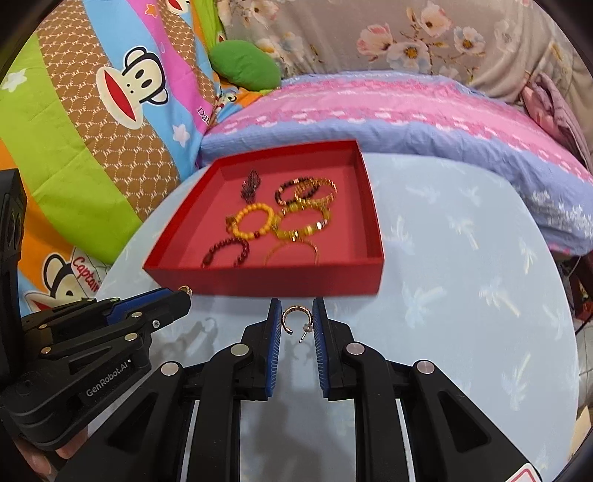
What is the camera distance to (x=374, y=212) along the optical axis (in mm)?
195

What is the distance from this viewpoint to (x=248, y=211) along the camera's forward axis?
12.29 inches

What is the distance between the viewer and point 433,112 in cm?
42.6

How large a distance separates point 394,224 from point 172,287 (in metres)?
0.264

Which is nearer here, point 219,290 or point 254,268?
point 254,268

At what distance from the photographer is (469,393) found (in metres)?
0.115

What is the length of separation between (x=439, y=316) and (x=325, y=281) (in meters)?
0.106

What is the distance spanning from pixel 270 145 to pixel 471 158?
1.368 ft

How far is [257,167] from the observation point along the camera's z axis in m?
0.365

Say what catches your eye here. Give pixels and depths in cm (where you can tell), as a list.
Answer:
- round table (463,297): 17.1 cm
- colourful monkey-print quilt (93,111)

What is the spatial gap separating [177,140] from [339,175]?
37.0cm

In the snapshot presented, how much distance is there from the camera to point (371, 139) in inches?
15.22

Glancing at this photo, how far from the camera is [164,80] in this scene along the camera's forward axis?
1.184 feet

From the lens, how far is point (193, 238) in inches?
11.81

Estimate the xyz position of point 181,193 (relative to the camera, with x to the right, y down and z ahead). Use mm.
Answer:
(-232, -112, 408)

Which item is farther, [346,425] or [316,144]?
[316,144]

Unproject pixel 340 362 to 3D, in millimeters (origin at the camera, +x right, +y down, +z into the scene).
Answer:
(16, 41, 75)

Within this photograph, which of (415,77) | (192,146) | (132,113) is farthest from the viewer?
(415,77)
